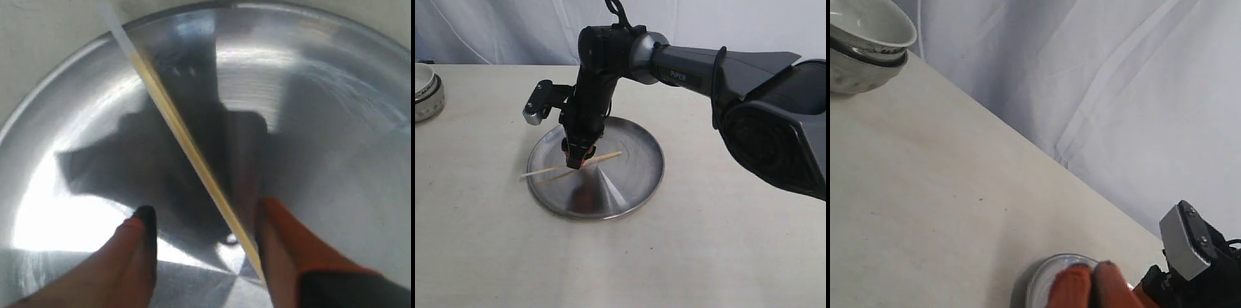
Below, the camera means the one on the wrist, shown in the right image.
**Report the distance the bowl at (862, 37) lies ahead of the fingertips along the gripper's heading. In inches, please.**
11.2 in

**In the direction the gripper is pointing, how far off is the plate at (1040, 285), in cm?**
26.9 cm

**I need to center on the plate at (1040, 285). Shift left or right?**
left

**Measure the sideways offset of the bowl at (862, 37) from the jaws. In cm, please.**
left by 19.8 cm

